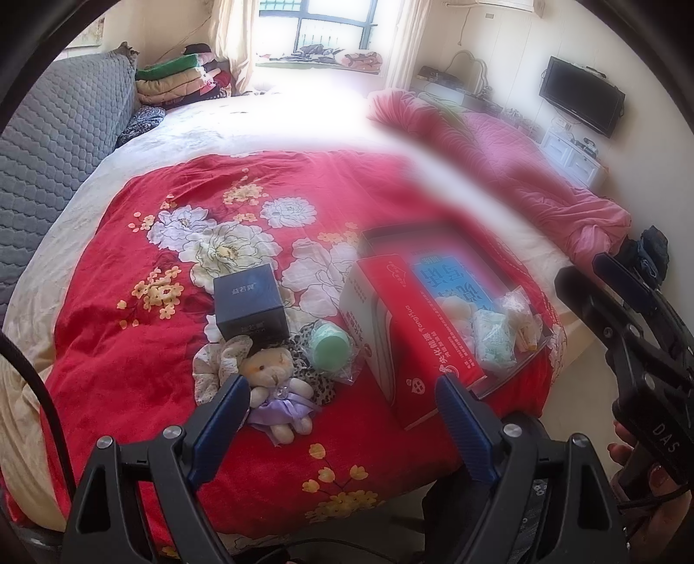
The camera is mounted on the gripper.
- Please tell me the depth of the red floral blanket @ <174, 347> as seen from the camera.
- The estimated depth of the red floral blanket @ <174, 347> from the camera is 276mm.
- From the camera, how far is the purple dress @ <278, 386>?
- The purple dress @ <278, 386> sits 255mm from the camera.
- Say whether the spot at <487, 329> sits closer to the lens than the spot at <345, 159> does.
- yes
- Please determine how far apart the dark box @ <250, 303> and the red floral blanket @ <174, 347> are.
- The estimated distance from the red floral blanket @ <174, 347> to the dark box @ <250, 303> is 123mm.
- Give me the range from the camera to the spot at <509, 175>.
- Along the camera's viewing axis, the spot at <509, 175> is 688mm out.
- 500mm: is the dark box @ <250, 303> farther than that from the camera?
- no
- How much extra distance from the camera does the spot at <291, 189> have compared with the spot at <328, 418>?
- From the camera, the spot at <291, 189> is more distant than the spot at <328, 418> by 268mm.
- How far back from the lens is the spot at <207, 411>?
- The spot at <207, 411> lies at roughly 82mm from the camera.
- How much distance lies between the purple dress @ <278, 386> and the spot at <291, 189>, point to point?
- The Euclidean distance from the purple dress @ <278, 386> to the spot at <291, 189> measures 433mm.
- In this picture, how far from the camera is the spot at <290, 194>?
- Relative to the camera, the spot at <290, 194> sits at a depth of 520mm.
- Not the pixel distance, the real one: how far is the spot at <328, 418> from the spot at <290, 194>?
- Measured in 3D, the distance from the spot at <328, 418> to the spot at <290, 194> is 444mm.
